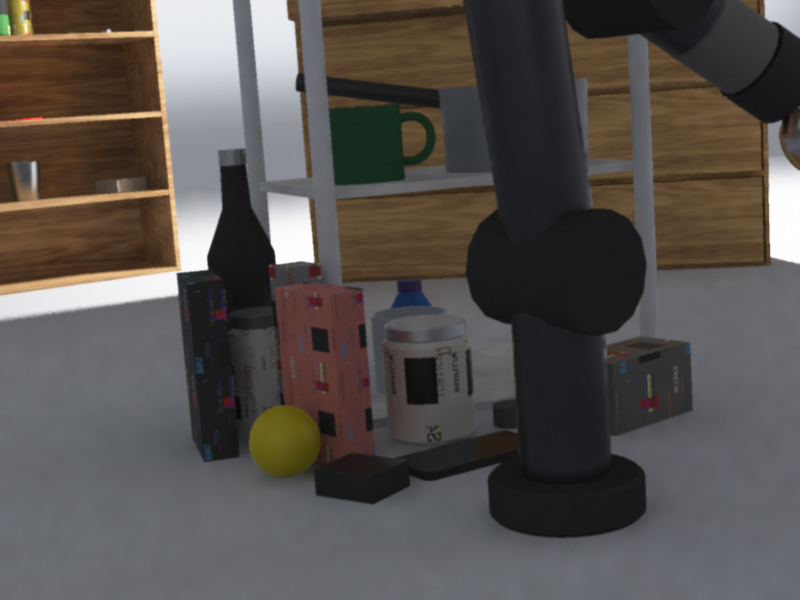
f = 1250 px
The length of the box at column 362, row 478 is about 8.5cm.
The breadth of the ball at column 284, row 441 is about 6.5cm.
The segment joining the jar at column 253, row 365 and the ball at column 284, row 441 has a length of 17.7cm.
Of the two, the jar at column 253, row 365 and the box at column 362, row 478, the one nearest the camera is the box.
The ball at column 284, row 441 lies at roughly 113.5cm from the camera.
